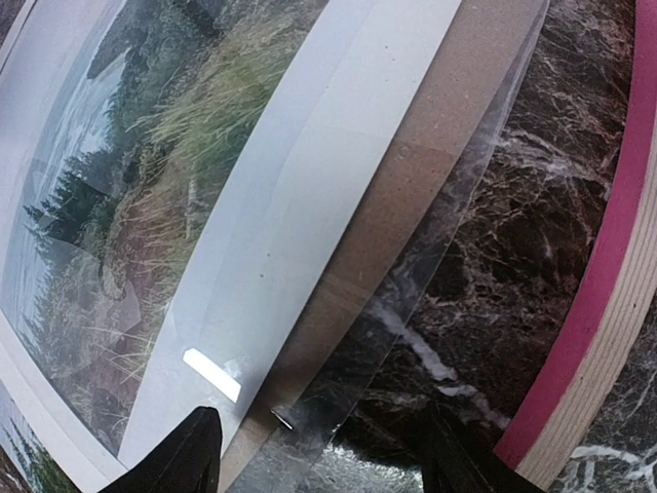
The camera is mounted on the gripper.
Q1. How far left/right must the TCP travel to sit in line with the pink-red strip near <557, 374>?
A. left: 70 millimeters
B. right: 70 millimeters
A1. B.

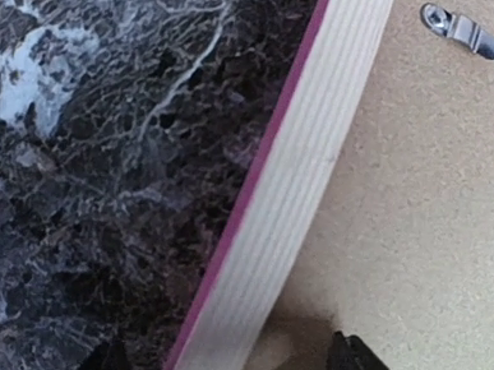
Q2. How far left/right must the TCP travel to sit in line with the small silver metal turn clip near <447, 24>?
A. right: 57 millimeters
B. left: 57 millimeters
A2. A.

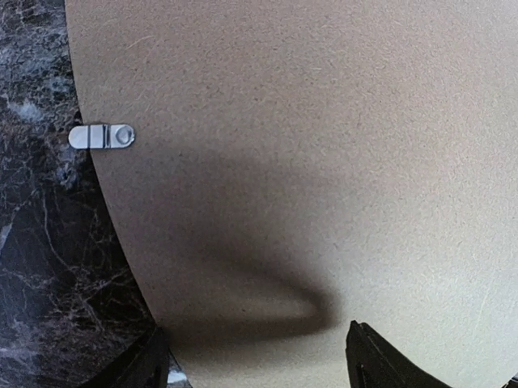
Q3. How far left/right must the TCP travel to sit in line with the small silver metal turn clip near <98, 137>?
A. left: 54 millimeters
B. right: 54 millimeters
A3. A.

